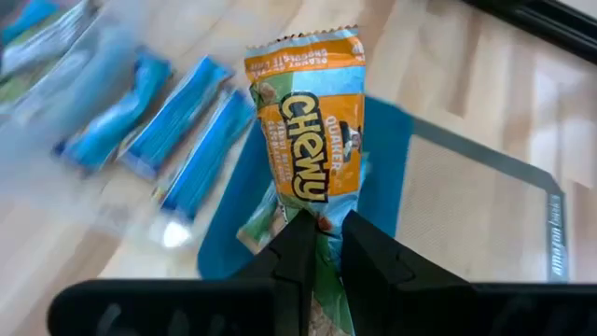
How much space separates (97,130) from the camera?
245 millimetres

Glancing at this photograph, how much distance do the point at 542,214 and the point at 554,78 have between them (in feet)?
0.748

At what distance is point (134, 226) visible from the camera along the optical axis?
0.841ft

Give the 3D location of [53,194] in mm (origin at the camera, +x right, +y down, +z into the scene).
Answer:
(-208, 20, 251)

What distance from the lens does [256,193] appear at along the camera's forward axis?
0.281m

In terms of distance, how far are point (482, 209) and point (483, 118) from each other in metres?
0.125

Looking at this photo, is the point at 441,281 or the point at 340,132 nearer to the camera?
the point at 441,281

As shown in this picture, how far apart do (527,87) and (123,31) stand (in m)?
0.507

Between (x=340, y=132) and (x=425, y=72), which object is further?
(x=425, y=72)

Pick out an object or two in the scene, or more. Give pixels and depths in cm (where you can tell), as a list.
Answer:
- blurred clear plastic box (56,65)
- granola bar (307,132): 8.2 cm
- teal tray (384,159): 28.6 cm

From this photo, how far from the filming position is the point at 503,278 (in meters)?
0.301

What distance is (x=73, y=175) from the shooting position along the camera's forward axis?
25.9 centimetres

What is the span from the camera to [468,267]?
0.299 meters

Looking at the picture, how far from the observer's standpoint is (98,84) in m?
0.262

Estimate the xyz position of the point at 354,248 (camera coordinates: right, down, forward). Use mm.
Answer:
(14, 21, 80)

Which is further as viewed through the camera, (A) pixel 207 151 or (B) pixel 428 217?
(B) pixel 428 217

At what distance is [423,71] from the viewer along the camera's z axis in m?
0.391

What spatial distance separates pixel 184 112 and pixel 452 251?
0.294 m
